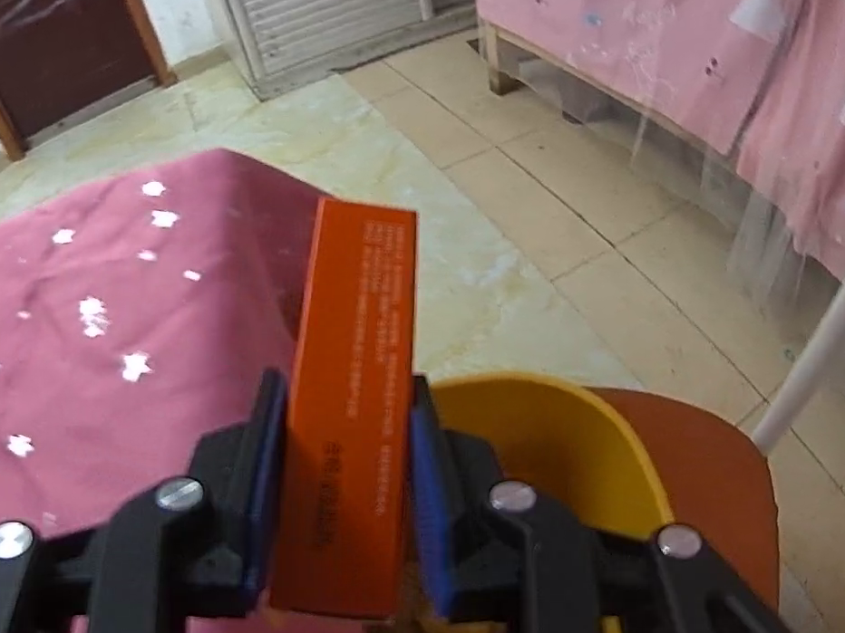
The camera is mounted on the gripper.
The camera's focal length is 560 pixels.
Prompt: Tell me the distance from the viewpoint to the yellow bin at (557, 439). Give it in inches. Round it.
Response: 12

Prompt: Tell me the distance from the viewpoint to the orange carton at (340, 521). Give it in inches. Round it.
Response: 4

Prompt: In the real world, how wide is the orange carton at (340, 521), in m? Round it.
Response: 0.02

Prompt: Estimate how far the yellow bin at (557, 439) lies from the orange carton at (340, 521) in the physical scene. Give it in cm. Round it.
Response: 26

